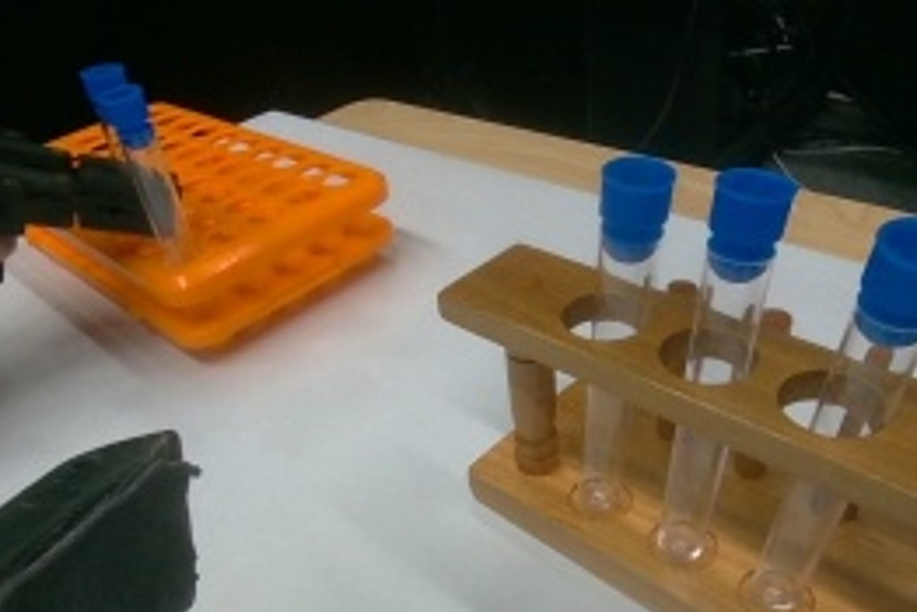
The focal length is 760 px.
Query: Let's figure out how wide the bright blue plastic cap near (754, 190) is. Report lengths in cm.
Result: 1.4 centimeters
